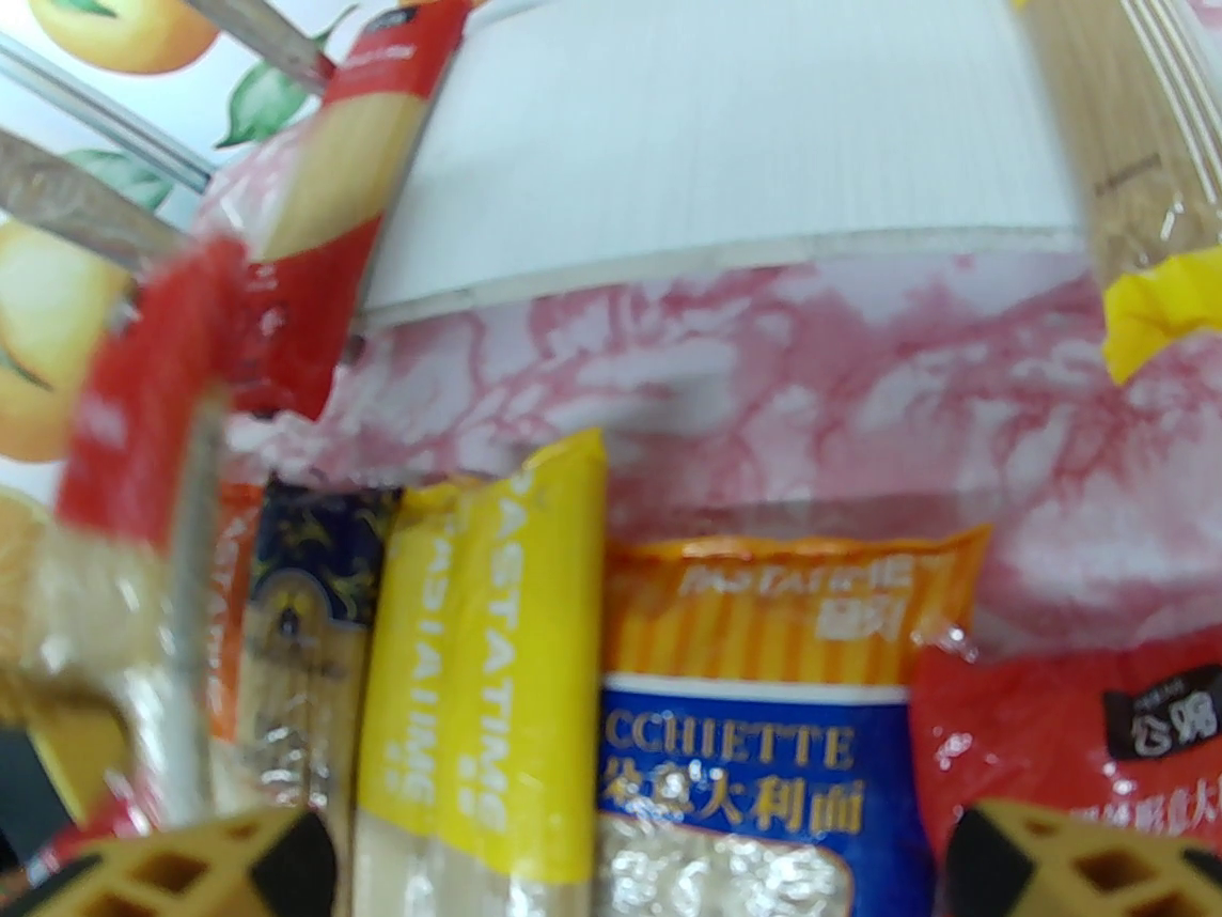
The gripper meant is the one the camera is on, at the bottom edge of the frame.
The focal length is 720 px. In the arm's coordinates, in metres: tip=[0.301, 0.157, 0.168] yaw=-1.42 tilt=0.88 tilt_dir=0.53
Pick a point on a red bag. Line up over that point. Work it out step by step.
Red bag: pixel (1155, 695)
Spot straight below the gripper: (816, 800)
Error right in the picture ≈ 0.107 m
Error up in the picture ≈ 0.018 m
Picture right, in the arm's axes = (cos(yaw), sin(yaw)) = (cos(-1.42), sin(-1.42)) = (0.150, -0.989)
Picture up, in the arm's axes = (-sin(yaw), cos(yaw)) = (0.989, 0.150)
Move = error right × picture right + error up × picture up = 0.107 × (0.150, -0.989) + 0.018 × (0.989, 0.150) = (0.034, -0.103) m
Target = tip + move = (0.301, 0.157) + (0.034, -0.103) = (0.335, 0.054) m
Distance to move = √(0.034² + (-0.103)²) = 0.108 m
Lined up before the move (within 0.02 m)? 0.108 ≥ 0.02, so no
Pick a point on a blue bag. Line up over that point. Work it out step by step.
Blue bag: pixel (749, 855)
Spot straight below the gripper: (816, 800)
Error right in the picture ≈ -0.022 m
Error up in the picture ≈ -0.018 m
Picture right, in the arm's axes = (cos(yaw), sin(yaw)) = (cos(-1.42), sin(-1.42)) = (0.150, -0.989)
Picture up, in the arm's axes = (-sin(yaw), cos(yaw)) = (0.989, 0.150)
Move = error right × picture right + error up × picture up = -0.022 × (0.150, -0.989) + (-0.018) × (0.989, 0.150) = (-0.021, 0.019) m
Target = tip + move = (0.301, 0.157) + (-0.021, 0.019) = (0.280, 0.176) m
Distance to move = √((-0.021)² + 0.019²) = 0.028 m
Lined up before the move (within 0.02 m)? 0.028 ≥ 0.02, so no
